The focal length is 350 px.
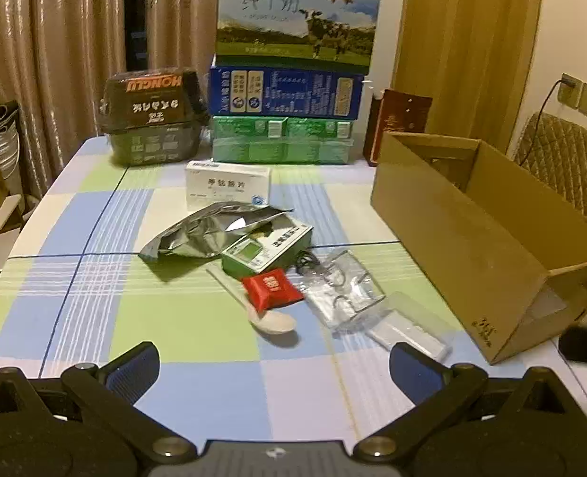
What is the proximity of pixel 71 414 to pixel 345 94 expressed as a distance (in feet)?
2.072

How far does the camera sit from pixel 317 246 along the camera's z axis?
1.539 ft

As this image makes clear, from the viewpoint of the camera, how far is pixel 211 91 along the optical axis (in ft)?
1.770

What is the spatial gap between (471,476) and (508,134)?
1201 mm

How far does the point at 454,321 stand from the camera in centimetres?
37.1

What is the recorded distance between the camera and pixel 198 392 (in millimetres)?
277

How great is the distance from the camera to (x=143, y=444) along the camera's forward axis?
2.25 inches

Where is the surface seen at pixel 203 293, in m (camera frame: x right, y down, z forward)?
(-0.098, 0.059, 0.376)

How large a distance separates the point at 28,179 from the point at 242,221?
4.249 feet

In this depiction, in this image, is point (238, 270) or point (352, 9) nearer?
point (238, 270)

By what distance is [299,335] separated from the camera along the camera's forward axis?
1.125 feet

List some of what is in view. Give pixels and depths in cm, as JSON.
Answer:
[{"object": "red sachet", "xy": [271, 291], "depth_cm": 36.0}, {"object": "pale spoon", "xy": [270, 321], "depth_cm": 33.4}]

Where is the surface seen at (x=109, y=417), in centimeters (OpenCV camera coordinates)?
(-4.0, 3.9, 6.3)

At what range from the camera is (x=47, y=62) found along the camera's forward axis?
0.956 meters

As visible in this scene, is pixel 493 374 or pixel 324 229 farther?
pixel 324 229

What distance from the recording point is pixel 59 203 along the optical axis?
0.484 meters

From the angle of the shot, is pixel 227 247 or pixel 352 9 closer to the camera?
pixel 227 247

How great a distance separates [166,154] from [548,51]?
1.078m
